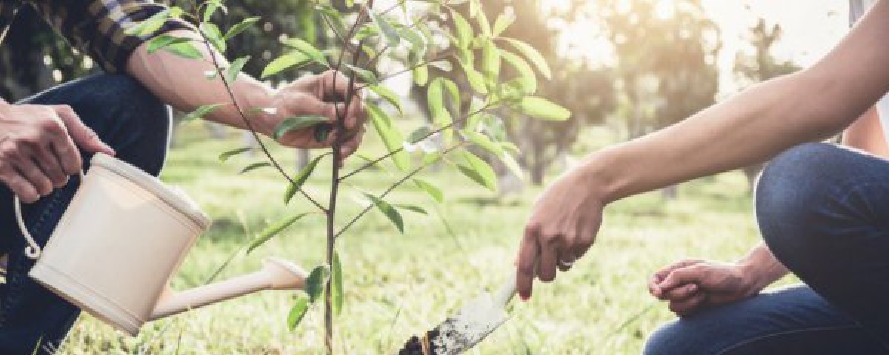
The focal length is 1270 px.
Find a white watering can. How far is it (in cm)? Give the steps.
Position in the image: (134, 249)
Opposite edges: (18, 222), (300, 287)
Apparent size = √((300 − 18)² + (287 − 222)²) = 289 px
Real size ≈ 32.6 cm
Distance from the camera = focal length × real size ÷ apparent size = 1270 × 32.6 ÷ 289 = 143.3 cm
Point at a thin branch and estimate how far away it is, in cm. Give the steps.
Position in the image: (251, 123)
Opposite edges: (197, 14), (322, 210)
Apparent size = √((322 − 197)² + (210 − 14)²) = 232 px
Real size ≈ 29.2 cm
Distance from the camera = focal length × real size ÷ apparent size = 1270 × 29.2 ÷ 232 = 159.8 cm
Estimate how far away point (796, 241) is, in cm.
138.5
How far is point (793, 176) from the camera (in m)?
1.366
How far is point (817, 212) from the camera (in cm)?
135.6
